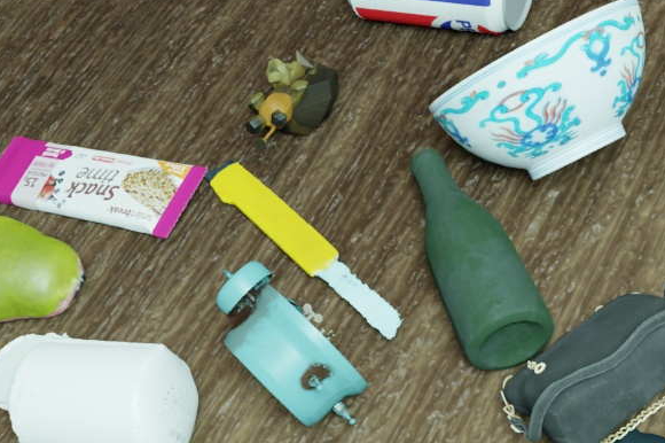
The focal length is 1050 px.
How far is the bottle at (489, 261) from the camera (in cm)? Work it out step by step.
Edges: (416, 151), (522, 363)
True span across the view: about 15.1 cm
Span in the image = sqrt((522 - 416)^2 + (363 - 151)^2) = 237 px
Depth = focal length * true span / span in the image = 1050 * 15.1 / 237 = 66.9 cm
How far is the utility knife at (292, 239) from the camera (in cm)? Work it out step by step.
Edges: (216, 169), (399, 327)
True span across the view: about 16.8 cm
Span in the image = sqrt((399 - 216)^2 + (327 - 169)^2) = 242 px
Depth = focal length * true span / span in the image = 1050 * 16.8 / 242 = 72.9 cm
